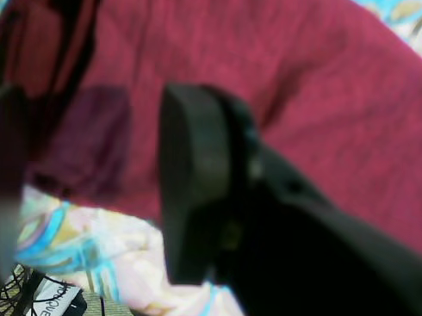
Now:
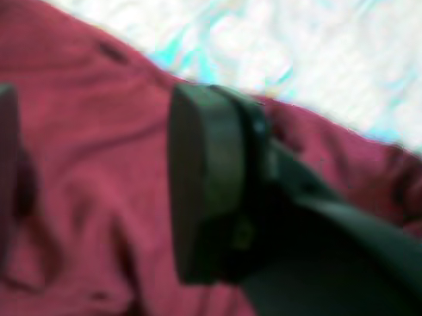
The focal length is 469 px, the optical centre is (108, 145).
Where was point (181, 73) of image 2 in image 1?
out of view
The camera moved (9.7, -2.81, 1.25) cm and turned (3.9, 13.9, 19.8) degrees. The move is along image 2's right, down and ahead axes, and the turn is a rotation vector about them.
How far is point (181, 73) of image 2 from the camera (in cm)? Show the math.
In image 1: out of view, so can't triangulate
Depth: about 28.7 cm
